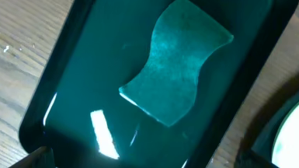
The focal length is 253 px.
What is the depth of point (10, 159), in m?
0.305
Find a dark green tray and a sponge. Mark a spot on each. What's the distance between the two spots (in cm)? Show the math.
Dark green tray: pixel (121, 2), depth ≈ 27.2 cm
Sponge: pixel (178, 60), depth ≈ 25.1 cm
Difference in the image plane ≈ 8.6 cm
Depth difference = 27.2 − 25.1 = 2.1 cm
Total distance = √(difference in the image plane² + depth difference²) = √(8.6² + 2.1²) = 8.9 cm
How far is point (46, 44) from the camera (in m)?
0.284
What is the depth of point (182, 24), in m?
0.245
